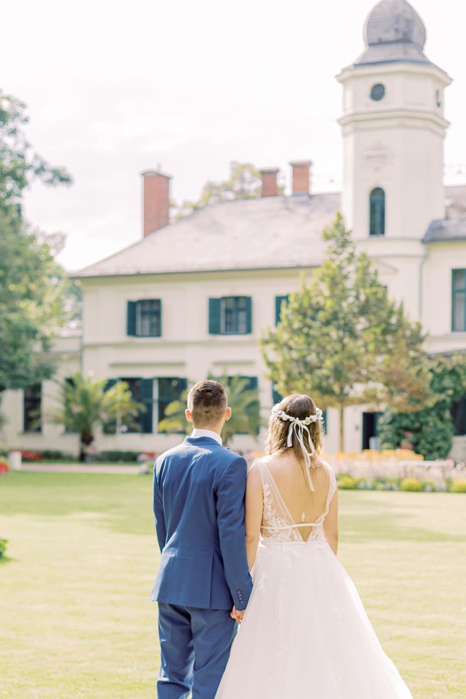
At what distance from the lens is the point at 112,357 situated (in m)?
37.5

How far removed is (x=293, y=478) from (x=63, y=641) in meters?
3.90

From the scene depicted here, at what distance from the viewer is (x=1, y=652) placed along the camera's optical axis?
7.56 meters

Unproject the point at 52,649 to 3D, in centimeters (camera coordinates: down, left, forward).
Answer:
(229, 138, 764)

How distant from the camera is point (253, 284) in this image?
3568 centimetres

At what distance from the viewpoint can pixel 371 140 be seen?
33.6 metres

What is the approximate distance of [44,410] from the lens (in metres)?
36.4

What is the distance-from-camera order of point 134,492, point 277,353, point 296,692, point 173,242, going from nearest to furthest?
1. point 296,692
2. point 134,492
3. point 277,353
4. point 173,242

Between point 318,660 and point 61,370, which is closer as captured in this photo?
point 318,660

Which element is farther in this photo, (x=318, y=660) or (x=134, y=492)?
(x=134, y=492)

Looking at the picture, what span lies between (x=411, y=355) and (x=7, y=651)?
20.2m

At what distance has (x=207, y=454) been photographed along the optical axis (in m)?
4.73

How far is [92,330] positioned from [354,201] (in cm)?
1100

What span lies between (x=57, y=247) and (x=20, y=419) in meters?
24.0

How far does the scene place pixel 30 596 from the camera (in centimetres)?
973

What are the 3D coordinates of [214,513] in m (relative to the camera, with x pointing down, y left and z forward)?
(0.77, 0.09, 4.71)

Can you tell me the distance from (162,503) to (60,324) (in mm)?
55527

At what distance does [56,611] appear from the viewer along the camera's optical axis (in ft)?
29.6

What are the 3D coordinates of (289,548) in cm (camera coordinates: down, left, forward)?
(96, -27, 479)

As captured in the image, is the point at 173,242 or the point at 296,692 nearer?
the point at 296,692

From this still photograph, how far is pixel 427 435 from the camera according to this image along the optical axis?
29757 mm

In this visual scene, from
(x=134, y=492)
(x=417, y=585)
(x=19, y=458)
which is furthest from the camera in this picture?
(x=19, y=458)

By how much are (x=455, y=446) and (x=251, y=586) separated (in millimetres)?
27966
